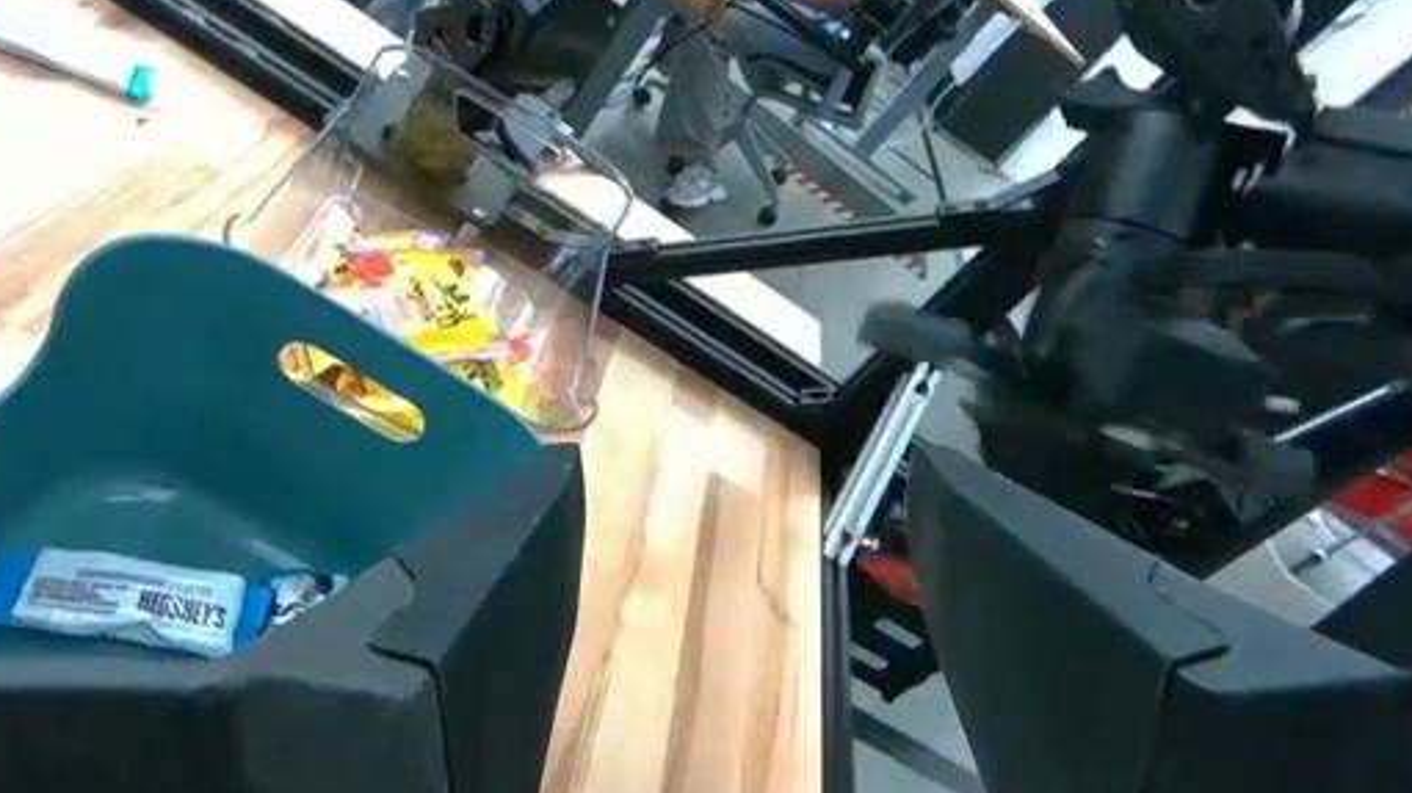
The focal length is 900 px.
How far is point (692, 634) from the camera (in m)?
0.486
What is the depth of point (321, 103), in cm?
59.9
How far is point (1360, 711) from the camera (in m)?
0.045
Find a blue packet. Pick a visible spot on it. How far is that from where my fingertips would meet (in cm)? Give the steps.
Where the fingertips would meet: pixel (757, 493), depth ≈ 11.0 cm
Blue packet: pixel (70, 592), depth ≈ 31.2 cm
Forward = object depth − fingertip depth = 31.2 − 11.0 = 20.2 cm
Right of the fingertips ≈ -22.3 cm
Down from the fingertips ≈ 7.1 cm
Distance = √(forward² + right² + down²) = √(20.2² + (-22.3)² + 7.1²) = 30.9 cm
